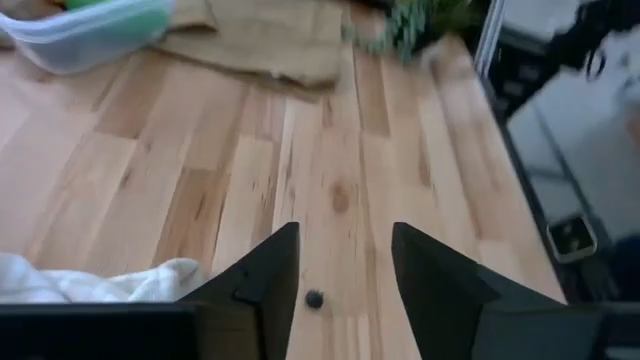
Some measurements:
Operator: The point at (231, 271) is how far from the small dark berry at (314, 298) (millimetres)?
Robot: 203 mm
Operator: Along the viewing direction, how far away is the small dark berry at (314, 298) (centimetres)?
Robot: 25.9 cm
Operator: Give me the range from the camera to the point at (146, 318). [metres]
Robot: 0.034 m
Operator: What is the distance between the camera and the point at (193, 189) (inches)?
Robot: 11.2 in
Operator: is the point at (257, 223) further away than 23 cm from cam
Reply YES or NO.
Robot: YES
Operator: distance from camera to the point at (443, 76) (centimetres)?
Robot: 50.8 cm
